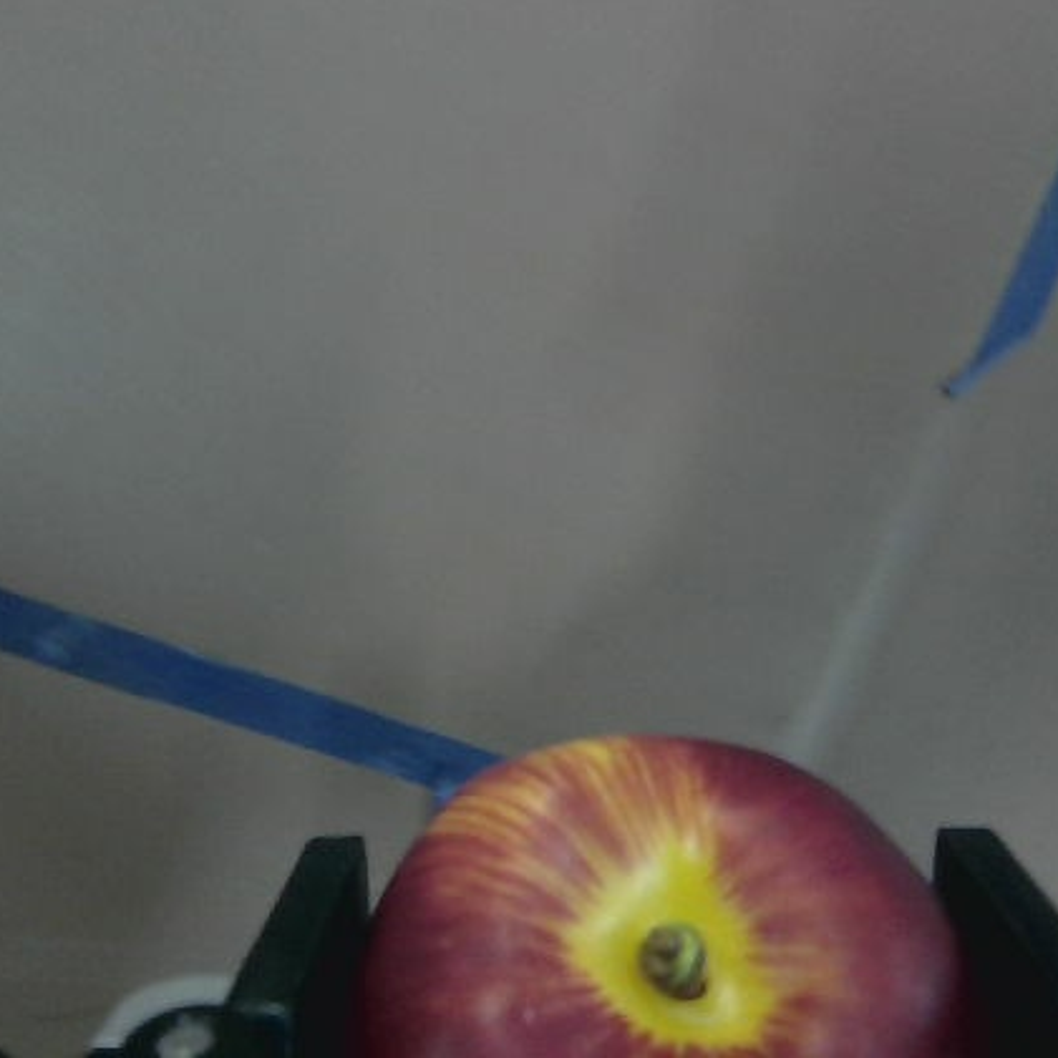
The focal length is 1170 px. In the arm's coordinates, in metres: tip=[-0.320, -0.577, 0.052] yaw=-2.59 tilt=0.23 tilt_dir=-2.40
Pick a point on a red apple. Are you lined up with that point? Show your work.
Red apple: at (638, 895)
Going straight down, the gripper lands at: (644, 877)
Gap right in the image ≈ -0.008 m
Gap up in the image ≈ 0.010 m
Image right, in the arm's axes = (cos(yaw), sin(yaw)) = (cos(-2.59), sin(-2.59)) = (-0.852, -0.524)
Image up, in the arm's axes = (-sin(yaw), cos(yaw)) = (0.524, -0.852)
Move = gap right × image right + gap up × image up = -0.008 × (-0.852, -0.524) + 0.010 × (0.524, -0.852) = (0.012, -0.004) m
Target = tip + move = (-0.320, -0.577) + (0.012, -0.004) = (-0.308, -0.581) m
Length of the move = √(0.012² + (-0.004)²) = 0.013 m
Lined up (within 0.02 m)? 0.013 < 0.02, so yes
